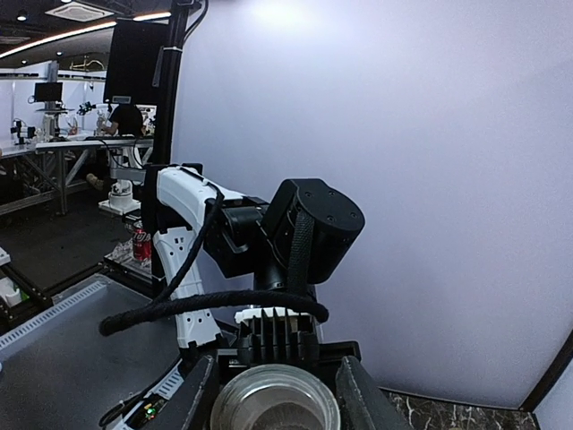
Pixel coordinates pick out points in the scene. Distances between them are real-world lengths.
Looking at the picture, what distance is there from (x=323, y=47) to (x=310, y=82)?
2.71 inches

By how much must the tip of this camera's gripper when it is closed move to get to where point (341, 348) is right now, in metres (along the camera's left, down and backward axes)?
(-0.042, 0.036, -0.096)

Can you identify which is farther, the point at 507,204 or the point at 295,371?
the point at 507,204

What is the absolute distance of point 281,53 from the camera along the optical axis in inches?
19.82

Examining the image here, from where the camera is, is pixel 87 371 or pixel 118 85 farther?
pixel 118 85

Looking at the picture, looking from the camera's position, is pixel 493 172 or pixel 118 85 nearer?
pixel 493 172

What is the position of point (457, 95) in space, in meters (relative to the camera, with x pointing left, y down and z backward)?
(-0.301, -0.202, -0.429)

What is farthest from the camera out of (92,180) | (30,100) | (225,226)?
(92,180)

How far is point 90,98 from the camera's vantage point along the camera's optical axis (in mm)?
3106

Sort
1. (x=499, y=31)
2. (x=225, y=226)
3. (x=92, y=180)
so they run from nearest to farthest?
1. (x=225, y=226)
2. (x=499, y=31)
3. (x=92, y=180)

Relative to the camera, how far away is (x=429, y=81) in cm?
43.9

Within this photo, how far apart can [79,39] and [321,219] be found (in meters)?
5.388

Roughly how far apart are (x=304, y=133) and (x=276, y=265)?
0.336 meters

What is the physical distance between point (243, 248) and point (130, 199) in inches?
44.21

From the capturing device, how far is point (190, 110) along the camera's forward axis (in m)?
0.590

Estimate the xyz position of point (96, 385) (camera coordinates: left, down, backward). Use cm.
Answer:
(34.5, 32.2, -45.0)

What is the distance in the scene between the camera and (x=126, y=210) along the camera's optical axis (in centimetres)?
118.3

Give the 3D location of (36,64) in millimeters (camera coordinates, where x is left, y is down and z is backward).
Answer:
(2494, -1554, -2211)

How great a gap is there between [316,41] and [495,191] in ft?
1.350

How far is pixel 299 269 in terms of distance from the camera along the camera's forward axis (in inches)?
8.30

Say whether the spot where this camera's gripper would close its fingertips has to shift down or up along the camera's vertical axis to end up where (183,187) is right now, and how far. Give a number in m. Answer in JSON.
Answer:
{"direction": "up", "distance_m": 0.087}

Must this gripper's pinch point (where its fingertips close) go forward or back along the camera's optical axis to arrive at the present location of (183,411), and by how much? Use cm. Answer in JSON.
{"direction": "back", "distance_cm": 3.2}

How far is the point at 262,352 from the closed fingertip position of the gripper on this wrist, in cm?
2.7

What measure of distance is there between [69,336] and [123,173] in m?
0.440

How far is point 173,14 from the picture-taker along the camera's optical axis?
0.525 m

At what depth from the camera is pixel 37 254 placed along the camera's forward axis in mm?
1961

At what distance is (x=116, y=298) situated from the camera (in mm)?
716
